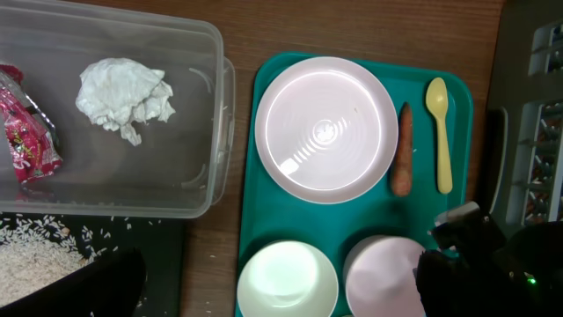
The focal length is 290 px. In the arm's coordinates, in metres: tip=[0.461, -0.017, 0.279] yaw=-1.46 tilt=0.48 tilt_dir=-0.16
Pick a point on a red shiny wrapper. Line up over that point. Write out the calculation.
Red shiny wrapper: at (36, 158)
Spot straight below the gripper: (250, 185)
Gap right in the image: about -0.236 m
Gap up in the image: about 0.030 m
Image right, in the arm's axes = (cos(yaw), sin(yaw)) = (cos(-1.46), sin(-1.46)) = (0.111, -0.994)
Image up, in the arm's axes = (-sin(yaw), cos(yaw)) = (0.994, 0.111)
Move = gap right * image right + gap up * image up = -0.236 * (0.111, -0.994) + 0.030 * (0.994, 0.111) = (0.004, 0.238) m
Target = tip + move = (0.461, -0.017) + (0.004, 0.238) = (0.465, 0.221) m
Length of the move = sqrt(0.004^2 + 0.238^2) = 0.238 m
Already lined up (within 0.02 m)? 0.238 >= 0.02, so no
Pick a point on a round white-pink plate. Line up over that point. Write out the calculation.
Round white-pink plate: at (327, 130)
Spot straight below the gripper: (250, 185)
Gap right in the image: about 0.100 m
Gap up in the image: about 0.072 m
Image right, in the arm's axes = (cos(yaw), sin(yaw)) = (cos(-1.46), sin(-1.46)) = (0.111, -0.994)
Image up, in the arm's axes = (-sin(yaw), cos(yaw)) = (0.994, 0.111)
Move = gap right * image right + gap up * image up = 0.100 * (0.111, -0.994) + 0.072 * (0.994, 0.111) = (0.083, -0.091) m
Target = tip + move = (0.461, -0.017) + (0.083, -0.091) = (0.544, -0.108) m
Length of the move = sqrt(0.083^2 + (-0.091)^2) = 0.123 m
Already lined up (within 0.02 m)? 0.123 >= 0.02, so no
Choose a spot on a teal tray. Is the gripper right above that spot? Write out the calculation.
Teal tray: at (280, 217)
Spot straight below the gripper: (250, 185)
Gap right in the image: about 0.040 m
Gap up in the image: about -0.043 m
Image right, in the arm's axes = (cos(yaw), sin(yaw)) = (cos(-1.46), sin(-1.46)) = (0.111, -0.994)
Image up, in the arm's axes = (-sin(yaw), cos(yaw)) = (0.994, 0.111)
Move = gap right * image right + gap up * image up = 0.040 * (0.111, -0.994) + (-0.043) * (0.994, 0.111) = (-0.038, -0.045) m
Target = tip + move = (0.461, -0.017) + (-0.038, -0.045) = (0.423, -0.062) m
Length of the move = sqrt((-0.038)^2 + (-0.045)^2) = 0.059 m
Lined up (within 0.02 m)? 0.059 >= 0.02, so no
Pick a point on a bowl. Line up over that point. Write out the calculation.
Bowl: at (288, 280)
Spot straight below the gripper: (250, 185)
Gap right in the image: about 0.051 m
Gap up in the image: about -0.124 m
Image right, in the arm's axes = (cos(yaw), sin(yaw)) = (cos(-1.46), sin(-1.46)) = (0.111, -0.994)
Image up, in the arm's axes = (-sin(yaw), cos(yaw)) = (0.994, 0.111)
Move = gap right * image right + gap up * image up = 0.051 * (0.111, -0.994) + (-0.124) * (0.994, 0.111) = (-0.118, -0.064) m
Target = tip + move = (0.461, -0.017) + (-0.118, -0.064) = (0.343, -0.081) m
Length of the move = sqrt((-0.118)^2 + (-0.064)^2) = 0.134 m
Already lined up (within 0.02 m)? 0.134 >= 0.02, so no
